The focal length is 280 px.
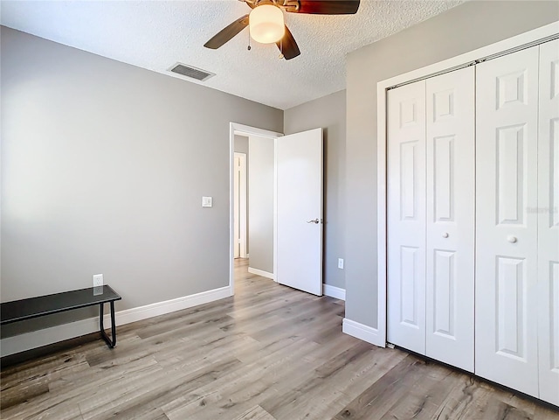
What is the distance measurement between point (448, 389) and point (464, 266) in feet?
2.56

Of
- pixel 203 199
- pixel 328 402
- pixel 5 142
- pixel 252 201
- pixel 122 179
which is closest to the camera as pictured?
pixel 328 402

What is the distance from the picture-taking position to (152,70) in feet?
9.30

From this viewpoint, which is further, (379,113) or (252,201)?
(252,201)

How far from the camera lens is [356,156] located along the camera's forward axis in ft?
7.98

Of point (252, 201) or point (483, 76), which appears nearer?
point (483, 76)

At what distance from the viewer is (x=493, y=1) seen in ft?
5.73

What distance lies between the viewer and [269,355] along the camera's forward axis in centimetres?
214

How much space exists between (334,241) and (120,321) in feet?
8.12

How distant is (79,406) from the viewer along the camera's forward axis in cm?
160

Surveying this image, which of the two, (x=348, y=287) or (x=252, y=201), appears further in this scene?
(x=252, y=201)

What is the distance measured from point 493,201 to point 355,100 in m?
1.33

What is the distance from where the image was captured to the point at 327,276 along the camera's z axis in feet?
11.8

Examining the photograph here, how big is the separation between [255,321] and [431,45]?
2.76 meters

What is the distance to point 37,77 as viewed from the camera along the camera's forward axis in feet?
7.34

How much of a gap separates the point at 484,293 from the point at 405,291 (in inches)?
20.4

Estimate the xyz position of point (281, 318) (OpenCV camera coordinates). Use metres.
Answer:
(0.02, 1.10, 2.85)

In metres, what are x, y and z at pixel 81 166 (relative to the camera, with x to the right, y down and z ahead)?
(-1.74, -0.38, 2.45)

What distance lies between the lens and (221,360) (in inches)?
81.3

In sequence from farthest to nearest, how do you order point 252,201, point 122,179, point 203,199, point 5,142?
1. point 252,201
2. point 203,199
3. point 122,179
4. point 5,142

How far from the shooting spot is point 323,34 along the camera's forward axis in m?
2.19

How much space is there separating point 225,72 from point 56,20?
4.46 feet

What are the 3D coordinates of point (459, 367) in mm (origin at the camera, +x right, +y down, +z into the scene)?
(1237, 1081, 1908)
